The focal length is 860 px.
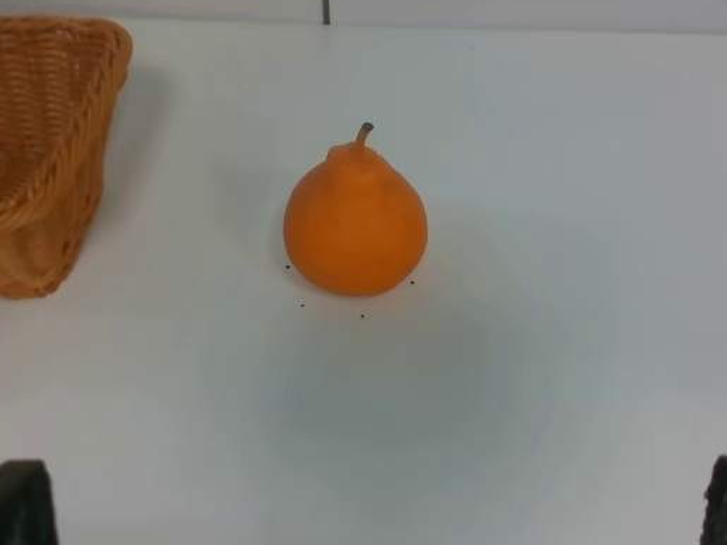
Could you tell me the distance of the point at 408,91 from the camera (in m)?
0.636

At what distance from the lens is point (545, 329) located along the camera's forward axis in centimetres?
48.2

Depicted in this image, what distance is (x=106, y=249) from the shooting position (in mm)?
532

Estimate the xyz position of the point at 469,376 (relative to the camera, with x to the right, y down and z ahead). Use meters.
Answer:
(0.057, 0.056, 0.462)

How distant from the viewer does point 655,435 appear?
436 millimetres

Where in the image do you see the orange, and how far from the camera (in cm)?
(357, 222), 46.6 cm

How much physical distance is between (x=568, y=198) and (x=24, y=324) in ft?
1.112

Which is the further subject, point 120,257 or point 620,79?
point 620,79

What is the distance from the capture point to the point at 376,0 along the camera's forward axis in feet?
2.296

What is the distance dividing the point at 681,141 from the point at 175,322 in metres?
0.356

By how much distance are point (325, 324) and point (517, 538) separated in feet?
0.524

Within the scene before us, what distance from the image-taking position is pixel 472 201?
1.818ft

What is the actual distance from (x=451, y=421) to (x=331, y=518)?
0.081 meters

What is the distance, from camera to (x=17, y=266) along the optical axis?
18.69 inches

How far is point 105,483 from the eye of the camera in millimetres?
425

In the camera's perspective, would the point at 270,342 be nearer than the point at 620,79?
Yes

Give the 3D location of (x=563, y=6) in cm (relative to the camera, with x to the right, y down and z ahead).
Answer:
(15.7, -20.8, 68.8)

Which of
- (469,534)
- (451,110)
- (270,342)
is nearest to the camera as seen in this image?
(469,534)
